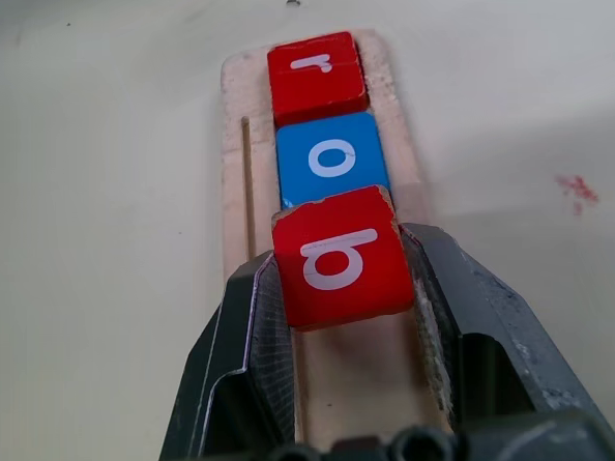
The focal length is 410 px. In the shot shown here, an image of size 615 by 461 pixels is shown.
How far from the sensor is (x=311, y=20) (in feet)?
0.50

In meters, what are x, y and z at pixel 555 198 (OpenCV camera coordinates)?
(0.070, -0.009, 0.115)

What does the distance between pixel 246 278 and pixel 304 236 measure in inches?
0.81

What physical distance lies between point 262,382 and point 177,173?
0.275ft

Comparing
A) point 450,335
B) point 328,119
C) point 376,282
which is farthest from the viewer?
point 328,119

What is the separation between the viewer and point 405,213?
115 millimetres

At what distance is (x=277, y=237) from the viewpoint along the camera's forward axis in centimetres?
10.0

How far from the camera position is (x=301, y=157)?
0.12 metres

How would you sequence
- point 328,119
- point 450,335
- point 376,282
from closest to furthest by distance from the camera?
point 450,335 < point 376,282 < point 328,119

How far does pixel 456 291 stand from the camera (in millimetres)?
68

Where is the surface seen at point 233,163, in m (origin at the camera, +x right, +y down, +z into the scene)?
(-0.023, -0.021, 0.127)

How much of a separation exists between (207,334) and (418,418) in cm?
5.5

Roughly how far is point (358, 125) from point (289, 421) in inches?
3.32

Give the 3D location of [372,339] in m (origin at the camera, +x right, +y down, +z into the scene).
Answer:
(0.016, 0.028, 0.103)

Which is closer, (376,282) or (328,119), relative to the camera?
(376,282)

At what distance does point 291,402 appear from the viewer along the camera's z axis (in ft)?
0.26

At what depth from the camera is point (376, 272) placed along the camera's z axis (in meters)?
0.09

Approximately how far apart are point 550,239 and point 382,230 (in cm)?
5.0

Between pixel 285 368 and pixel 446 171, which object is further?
pixel 446 171

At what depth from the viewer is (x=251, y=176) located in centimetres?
12.5

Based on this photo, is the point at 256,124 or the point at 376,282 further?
the point at 256,124

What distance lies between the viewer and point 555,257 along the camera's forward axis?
108 millimetres

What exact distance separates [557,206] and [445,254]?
0.185 ft
